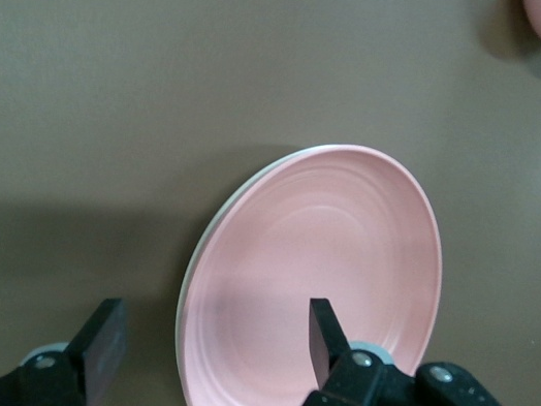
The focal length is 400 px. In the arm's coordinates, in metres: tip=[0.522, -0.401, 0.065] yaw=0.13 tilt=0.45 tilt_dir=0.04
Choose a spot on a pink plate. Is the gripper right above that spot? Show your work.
Pink plate: pixel (333, 222)
Where the gripper would land: (169, 259)
Gap right in the image ~ 0.109 m
Gap up in the image ~ 0.009 m
Image right, in the arm's axes = (cos(yaw), sin(yaw)) = (cos(0.13), sin(0.13)) = (0.992, 0.130)
Image up, in the arm's axes = (-sin(yaw), cos(yaw)) = (-0.130, 0.992)
Move = gap right * image right + gap up * image up = 0.109 * (0.992, 0.130) + 0.009 * (-0.130, 0.992) = (0.107, 0.023) m
Target = tip + move = (0.522, -0.401) + (0.107, 0.023) = (0.629, -0.378) m
Distance to move = sqrt(0.107**2 + 0.023**2) = 0.109 m
Lined up (within 0.02 m)? 0.109 >= 0.02, so no
